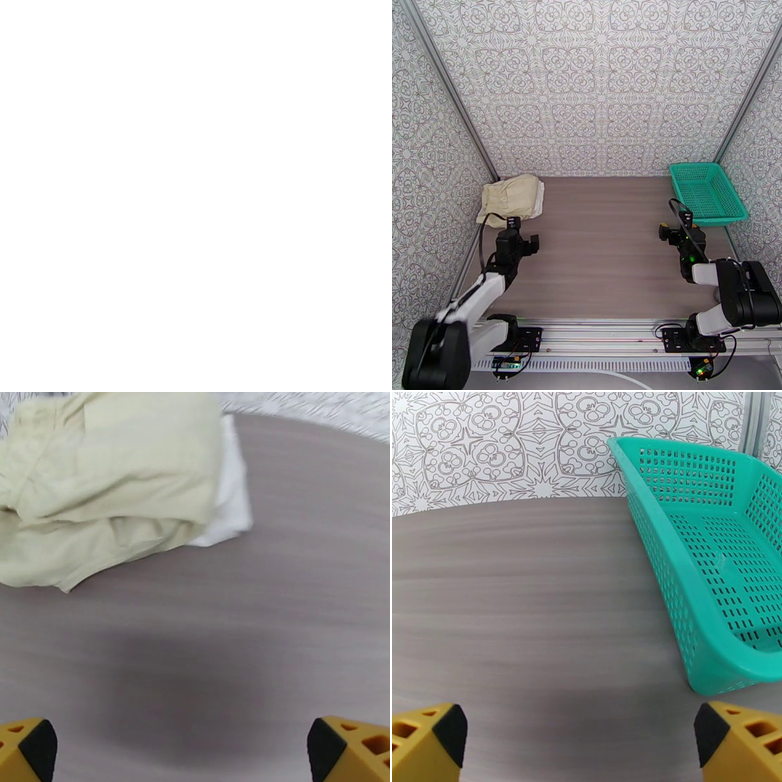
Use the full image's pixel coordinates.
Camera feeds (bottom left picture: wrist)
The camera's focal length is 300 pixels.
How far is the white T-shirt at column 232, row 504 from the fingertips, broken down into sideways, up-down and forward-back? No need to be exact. 54 mm to the right, 44 mm up, 211 mm forward
